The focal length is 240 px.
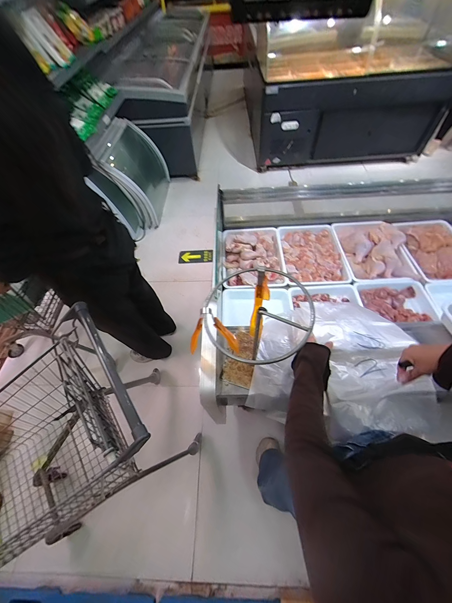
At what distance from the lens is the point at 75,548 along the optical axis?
41.53 inches

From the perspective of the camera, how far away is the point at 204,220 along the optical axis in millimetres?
2217

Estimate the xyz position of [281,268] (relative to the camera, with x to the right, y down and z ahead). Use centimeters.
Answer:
(27.2, -16.1, 115.1)

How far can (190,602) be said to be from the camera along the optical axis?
89.9cm

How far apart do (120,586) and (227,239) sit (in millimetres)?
1590

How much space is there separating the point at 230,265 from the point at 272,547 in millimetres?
1291

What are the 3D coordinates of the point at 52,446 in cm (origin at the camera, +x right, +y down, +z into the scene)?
(-69.1, 57.5, 93.8)

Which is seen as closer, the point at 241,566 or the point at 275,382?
the point at 275,382

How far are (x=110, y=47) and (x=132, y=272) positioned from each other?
210.5 centimetres

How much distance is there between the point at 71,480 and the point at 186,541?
0.61 metres

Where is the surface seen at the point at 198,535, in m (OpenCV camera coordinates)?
(-0.128, 1.081, 1.091)

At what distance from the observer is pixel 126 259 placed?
0.96 metres

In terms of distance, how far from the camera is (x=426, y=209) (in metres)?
1.28

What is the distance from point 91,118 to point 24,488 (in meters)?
2.03

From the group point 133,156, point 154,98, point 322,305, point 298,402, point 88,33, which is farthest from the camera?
point 133,156

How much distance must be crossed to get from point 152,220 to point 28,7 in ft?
4.19

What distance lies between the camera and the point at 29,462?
2.977ft

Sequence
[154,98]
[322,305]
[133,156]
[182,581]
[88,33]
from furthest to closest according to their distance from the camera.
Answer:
[133,156]
[154,98]
[88,33]
[182,581]
[322,305]

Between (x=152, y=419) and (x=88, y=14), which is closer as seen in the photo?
(x=152, y=419)

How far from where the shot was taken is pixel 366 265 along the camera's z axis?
1.12 metres

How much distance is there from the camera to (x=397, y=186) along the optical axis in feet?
3.78

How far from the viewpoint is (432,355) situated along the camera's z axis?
1.568 ft
